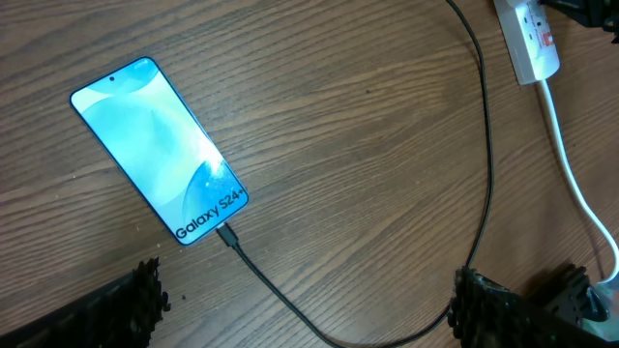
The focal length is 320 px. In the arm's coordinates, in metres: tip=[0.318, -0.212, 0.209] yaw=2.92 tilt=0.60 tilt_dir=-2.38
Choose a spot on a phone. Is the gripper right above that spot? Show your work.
Phone: pixel (130, 105)
Spot straight below the gripper: (228, 216)
Offset right in the picture ≈ -0.083 m
Offset up in the picture ≈ 0.095 m
Picture right, in the arm's axes = (cos(yaw), sin(yaw)) = (cos(2.92), sin(2.92)) = (-0.976, 0.220)
Picture up, in the arm's axes = (-sin(yaw), cos(yaw)) = (-0.220, -0.976)
Move = offset right * picture right + offset up * picture up = -0.083 * (-0.976, 0.220) + 0.095 * (-0.220, -0.976) = (0.060, -0.111) m
Goal = tip + move = (0.318, -0.212) + (0.060, -0.111) = (0.378, -0.323) m
Distance to move = sqrt(0.060^2 + (-0.111)^2) = 0.126 m
Lined up (within 0.02 m)? 0.126 >= 0.02, so no
